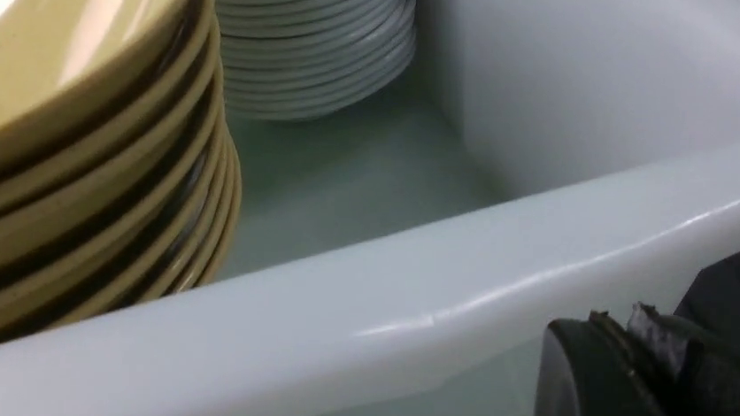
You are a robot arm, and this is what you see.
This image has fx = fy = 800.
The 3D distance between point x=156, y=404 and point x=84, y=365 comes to 2 cm.
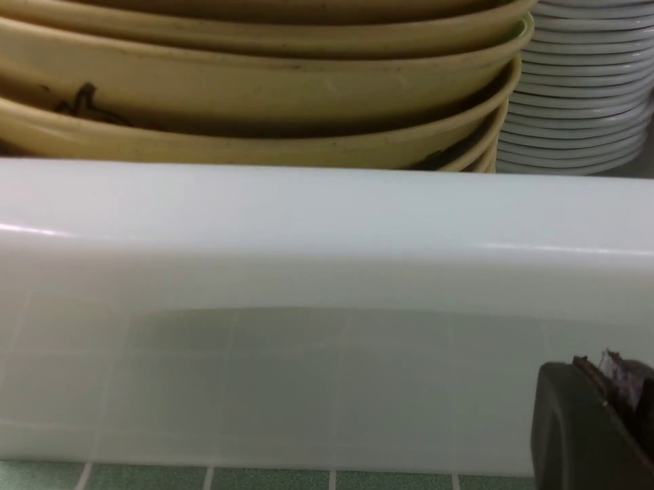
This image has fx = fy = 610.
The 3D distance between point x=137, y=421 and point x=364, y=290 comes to 12 cm.
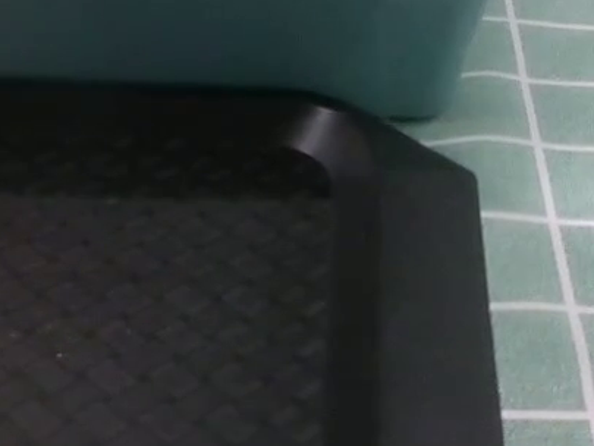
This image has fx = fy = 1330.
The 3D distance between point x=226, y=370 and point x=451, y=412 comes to 7 cm.
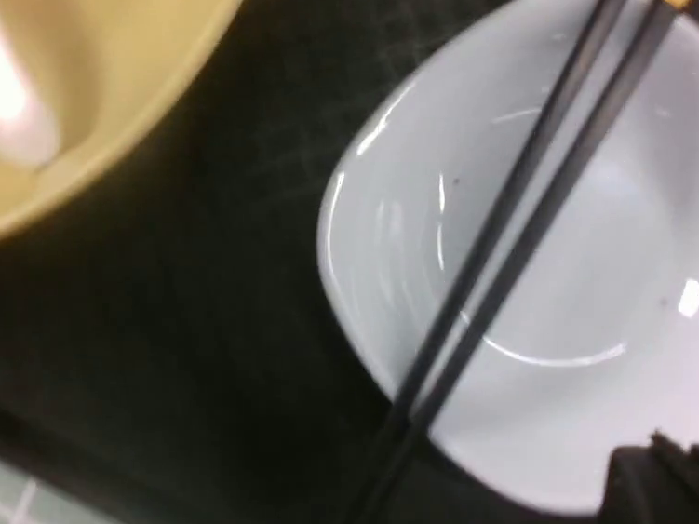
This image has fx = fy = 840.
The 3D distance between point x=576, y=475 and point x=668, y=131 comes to 10 cm.
